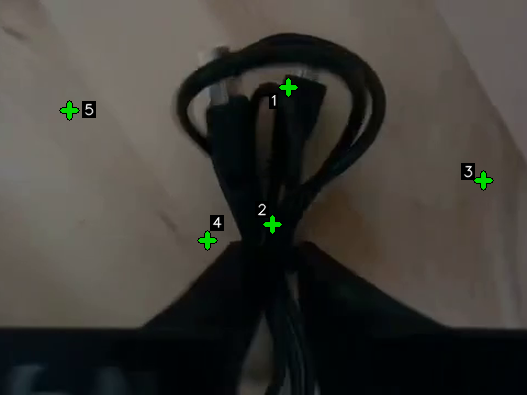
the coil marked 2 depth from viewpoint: 10 cm
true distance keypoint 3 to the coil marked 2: 6 cm
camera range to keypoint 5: 10 cm
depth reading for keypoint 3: 10 cm
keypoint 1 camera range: 9 cm
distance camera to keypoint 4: 11 cm
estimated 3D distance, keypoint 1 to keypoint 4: 5 cm
